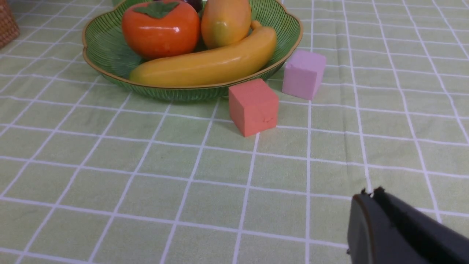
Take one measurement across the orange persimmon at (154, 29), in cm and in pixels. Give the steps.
Physical size ≈ 8.3 cm
Edges: (123, 34), (199, 23)
Size in pixels = √((199 − 123)² + (34 − 23)²) = 77 px
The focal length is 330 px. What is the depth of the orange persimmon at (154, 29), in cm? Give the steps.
Depth = focal length × physical size ÷ size in pixels = 330 × 8.3 ÷ 77 = 35.6 cm
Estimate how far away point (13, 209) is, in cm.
25.3
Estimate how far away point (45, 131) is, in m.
0.32
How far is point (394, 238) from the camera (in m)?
0.09
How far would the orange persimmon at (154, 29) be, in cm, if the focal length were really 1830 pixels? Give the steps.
Depth = focal length × physical size ÷ size in pixels = 1830 × 8.3 ÷ 77 = 197.3 cm
